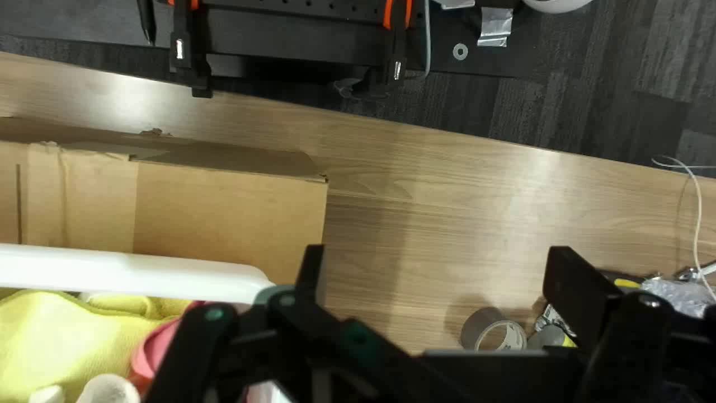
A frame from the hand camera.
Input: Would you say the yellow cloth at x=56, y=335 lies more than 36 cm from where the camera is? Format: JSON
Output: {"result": false}
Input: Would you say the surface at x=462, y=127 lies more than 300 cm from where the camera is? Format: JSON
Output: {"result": false}
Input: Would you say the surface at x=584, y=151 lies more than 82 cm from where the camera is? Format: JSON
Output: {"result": true}
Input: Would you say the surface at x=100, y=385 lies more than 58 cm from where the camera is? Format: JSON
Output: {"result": false}
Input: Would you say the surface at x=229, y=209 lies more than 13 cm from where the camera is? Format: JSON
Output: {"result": true}
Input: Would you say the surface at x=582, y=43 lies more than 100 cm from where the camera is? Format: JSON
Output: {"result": true}
